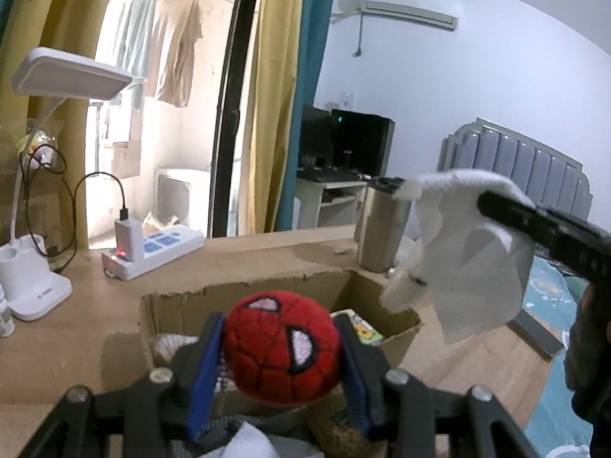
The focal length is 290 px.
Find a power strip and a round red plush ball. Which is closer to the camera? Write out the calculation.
Power strip: at (155, 250), depth ≈ 44.0 cm
Round red plush ball: at (286, 345), depth ≈ 9.4 cm
Depths: 9.4 < 44.0
Closer: round red plush ball
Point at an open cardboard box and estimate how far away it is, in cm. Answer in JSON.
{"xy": [215, 300], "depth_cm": 29.0}
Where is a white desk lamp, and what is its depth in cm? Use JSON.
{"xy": [40, 245], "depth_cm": 30.7}
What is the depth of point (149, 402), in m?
0.063
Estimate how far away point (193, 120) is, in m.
1.733
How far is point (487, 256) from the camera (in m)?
0.150
